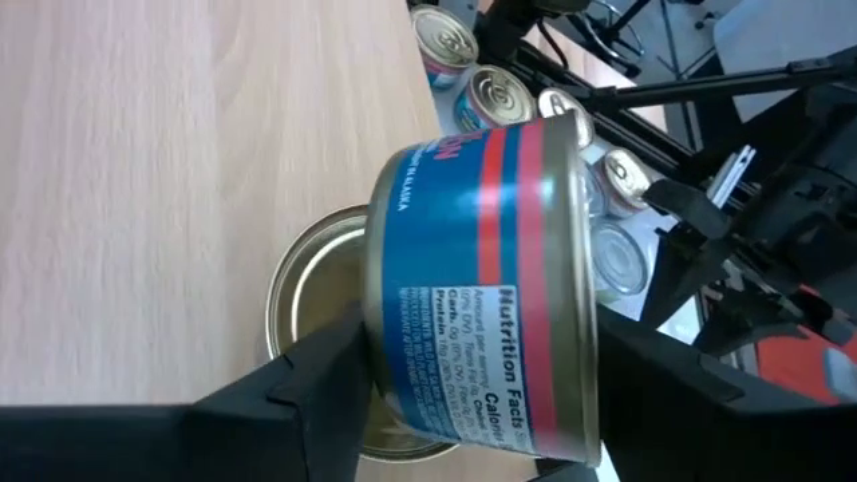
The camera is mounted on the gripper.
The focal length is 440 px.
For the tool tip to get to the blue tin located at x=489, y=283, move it 0.0 centimeters to the right, 2.2 centimeters up and 2.6 centimeters back.
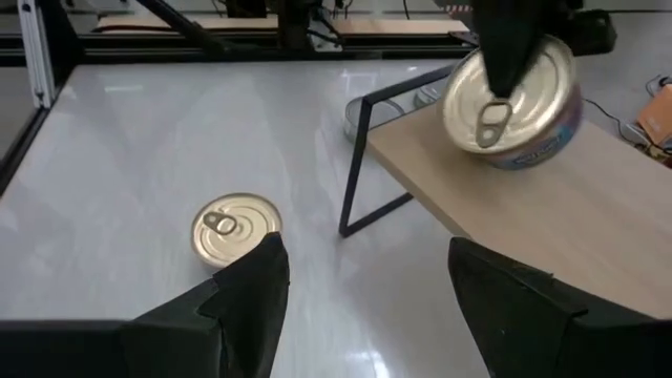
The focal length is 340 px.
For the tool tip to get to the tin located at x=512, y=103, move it 10.4 centimeters to the right, 3.1 centimeters up and 13.4 centimeters forward.
